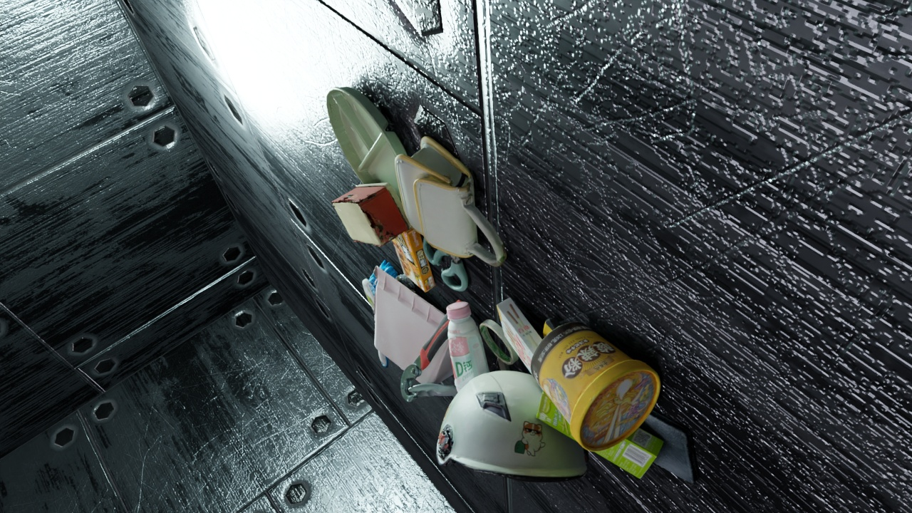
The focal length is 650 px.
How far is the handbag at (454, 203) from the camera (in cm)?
89.3
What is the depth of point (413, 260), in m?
1.176
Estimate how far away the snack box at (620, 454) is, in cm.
84.4
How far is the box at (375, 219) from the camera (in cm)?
109.1
